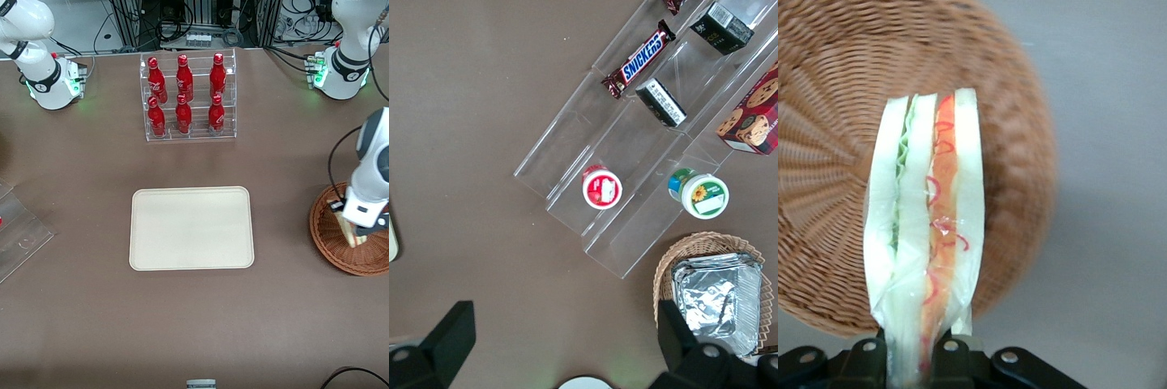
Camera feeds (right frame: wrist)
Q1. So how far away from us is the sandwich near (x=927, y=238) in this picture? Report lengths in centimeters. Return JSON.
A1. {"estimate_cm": 13.3}

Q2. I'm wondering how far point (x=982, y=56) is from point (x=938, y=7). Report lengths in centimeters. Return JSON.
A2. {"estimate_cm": 4.3}

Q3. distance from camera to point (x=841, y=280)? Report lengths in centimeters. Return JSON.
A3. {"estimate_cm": 32.1}

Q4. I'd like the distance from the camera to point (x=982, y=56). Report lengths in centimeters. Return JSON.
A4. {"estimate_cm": 24.9}

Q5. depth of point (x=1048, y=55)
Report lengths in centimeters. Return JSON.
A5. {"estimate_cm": 28.6}

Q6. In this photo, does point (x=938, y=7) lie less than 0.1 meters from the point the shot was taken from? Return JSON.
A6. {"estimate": false}

